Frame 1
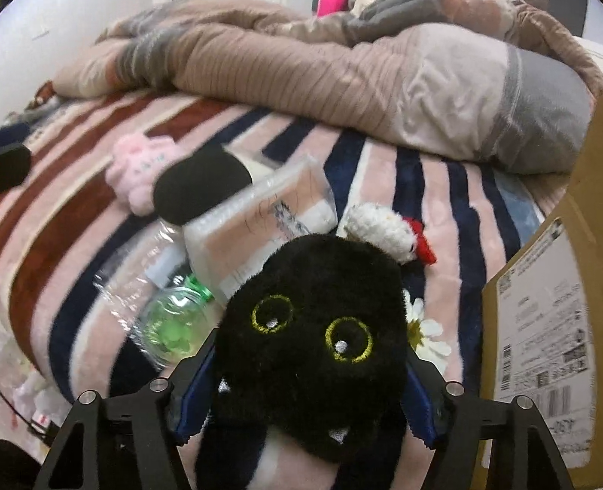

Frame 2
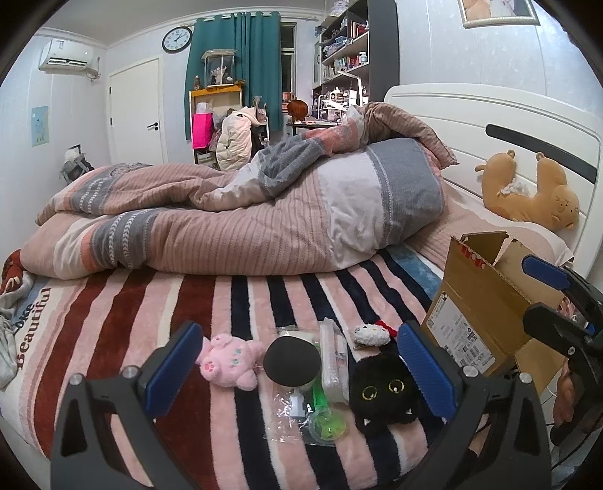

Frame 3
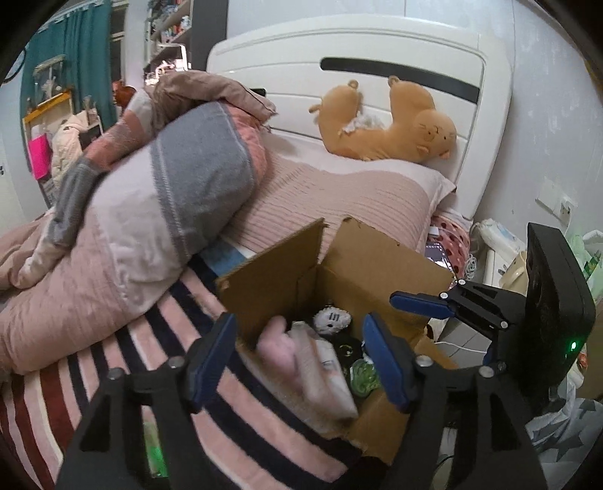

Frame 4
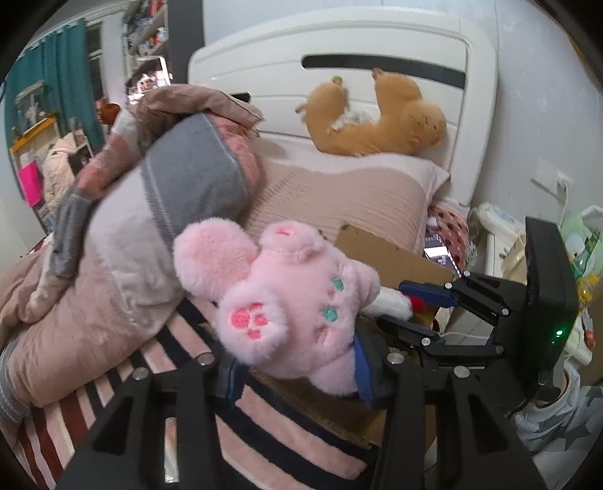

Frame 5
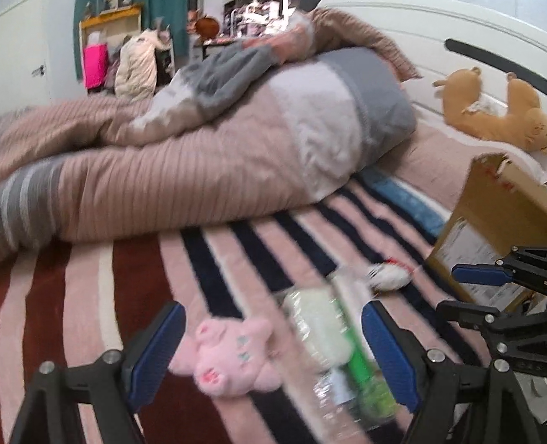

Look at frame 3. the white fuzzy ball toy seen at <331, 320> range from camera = 28.0 centimeters
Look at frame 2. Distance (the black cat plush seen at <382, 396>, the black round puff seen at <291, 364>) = 11.1 centimeters
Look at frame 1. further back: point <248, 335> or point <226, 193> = point <226, 193>
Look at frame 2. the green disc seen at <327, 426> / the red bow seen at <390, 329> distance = 17.2 centimeters
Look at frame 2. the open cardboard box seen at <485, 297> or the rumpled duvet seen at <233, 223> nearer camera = the open cardboard box
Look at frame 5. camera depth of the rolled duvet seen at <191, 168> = 32.0 centimeters
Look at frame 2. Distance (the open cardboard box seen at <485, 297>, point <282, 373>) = 24.8 centimeters
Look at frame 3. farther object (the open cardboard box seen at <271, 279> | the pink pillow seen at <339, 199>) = the pink pillow
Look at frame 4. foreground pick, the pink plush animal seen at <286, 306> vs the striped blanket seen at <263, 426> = the pink plush animal
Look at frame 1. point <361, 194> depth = 23.3 centimeters
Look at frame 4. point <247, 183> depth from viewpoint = 44.6 centimeters
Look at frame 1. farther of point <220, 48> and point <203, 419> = point <220, 48>
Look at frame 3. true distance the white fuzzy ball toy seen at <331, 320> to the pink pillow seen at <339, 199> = 25.7 centimeters
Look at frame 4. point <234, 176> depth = 42.4 centimeters
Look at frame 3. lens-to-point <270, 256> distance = 20.8 centimeters
